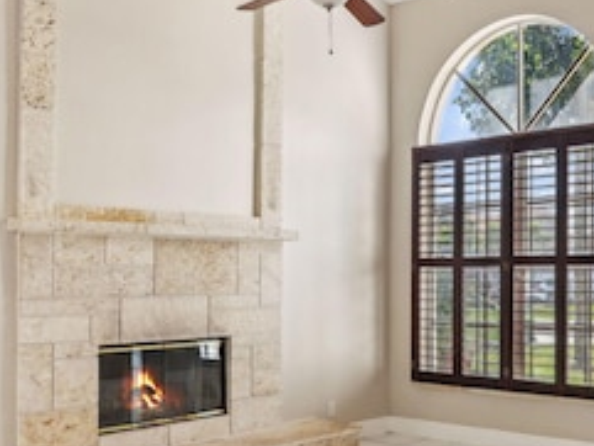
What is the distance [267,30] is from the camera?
591 centimetres

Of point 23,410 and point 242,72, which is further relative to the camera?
point 242,72

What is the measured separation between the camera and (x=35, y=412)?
4.79 meters

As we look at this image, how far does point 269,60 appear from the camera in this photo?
5.92m

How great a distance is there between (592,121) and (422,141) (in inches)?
62.3

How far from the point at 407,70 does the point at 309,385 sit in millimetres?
2781

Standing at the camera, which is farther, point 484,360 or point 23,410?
point 484,360

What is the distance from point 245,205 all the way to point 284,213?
1.10 ft

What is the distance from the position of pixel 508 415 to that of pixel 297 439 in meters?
1.65

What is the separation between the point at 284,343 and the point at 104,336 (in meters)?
1.40

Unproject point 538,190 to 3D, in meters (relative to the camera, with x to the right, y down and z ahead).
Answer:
(1.82, -0.25, 5.65)

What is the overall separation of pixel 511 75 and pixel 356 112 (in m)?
1.33

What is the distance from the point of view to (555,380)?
5438 millimetres

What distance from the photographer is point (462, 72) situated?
254 inches

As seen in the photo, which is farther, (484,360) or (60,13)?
(484,360)

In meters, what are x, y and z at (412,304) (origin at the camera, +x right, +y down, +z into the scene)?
(0.98, 0.69, 6.49)

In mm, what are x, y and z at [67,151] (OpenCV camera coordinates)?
(-1268, -399, 5003)

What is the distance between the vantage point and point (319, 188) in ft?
20.6

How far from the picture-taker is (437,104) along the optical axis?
21.6ft

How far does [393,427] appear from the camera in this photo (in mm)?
6575

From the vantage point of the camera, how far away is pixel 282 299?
5973 millimetres
